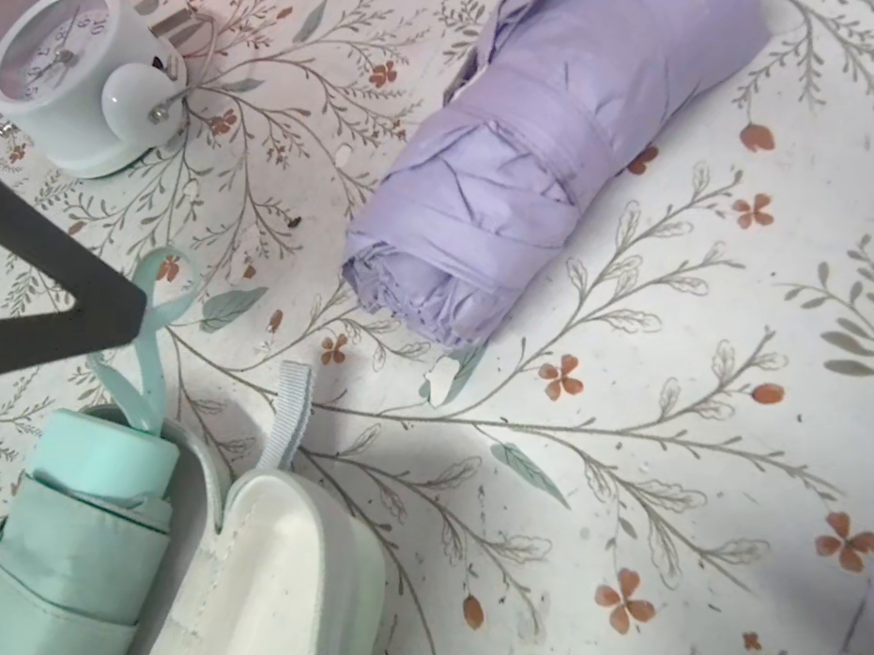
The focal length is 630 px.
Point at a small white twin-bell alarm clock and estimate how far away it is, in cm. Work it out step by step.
Position in the image: (84, 77)
Edge pixels: (33, 140), (149, 26)
Apparent size = sqrt((149 - 33)^2 + (140 - 26)^2) = 163 px
Real size ≈ 7.7 cm
Distance from the camera = focal length * real size / apparent size = 630 * 7.7 / 163 = 29.8 cm
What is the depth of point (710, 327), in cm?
18.6
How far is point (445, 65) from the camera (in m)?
0.275
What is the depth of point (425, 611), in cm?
18.3
